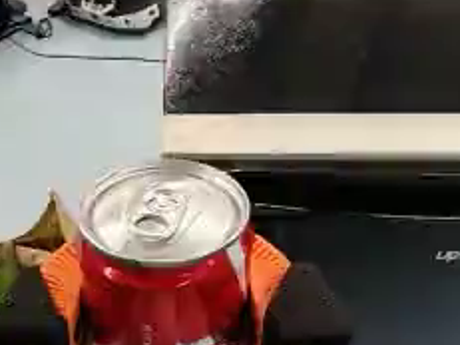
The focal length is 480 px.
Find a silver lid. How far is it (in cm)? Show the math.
Position in the image: (168, 212)
Edge pixels: (82, 213), (247, 213)
Size in pixels = 247 - 82 = 165 px
True size ≈ 4.9 cm
Distance from the camera = focal length · true size / size in pixels = 480 · 4.9 / 165 = 14.3 cm
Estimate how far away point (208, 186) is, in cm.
15.2
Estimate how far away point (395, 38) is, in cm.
48.5
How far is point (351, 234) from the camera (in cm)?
34.6
